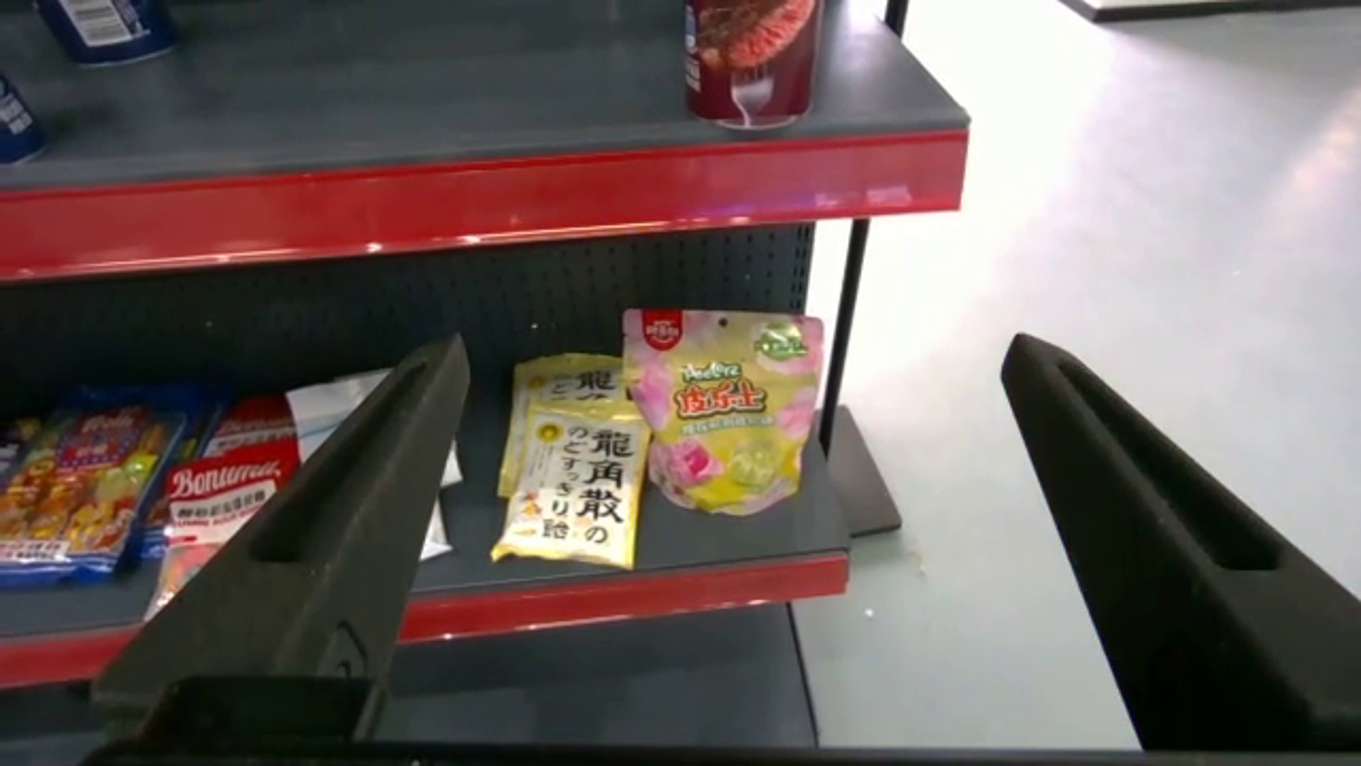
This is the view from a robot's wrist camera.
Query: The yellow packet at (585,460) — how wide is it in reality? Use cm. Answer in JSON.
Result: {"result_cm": 11.8}
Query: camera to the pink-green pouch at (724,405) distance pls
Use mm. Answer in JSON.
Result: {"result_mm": 626}
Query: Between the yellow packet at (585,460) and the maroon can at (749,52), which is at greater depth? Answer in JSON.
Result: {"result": "yellow packet"}
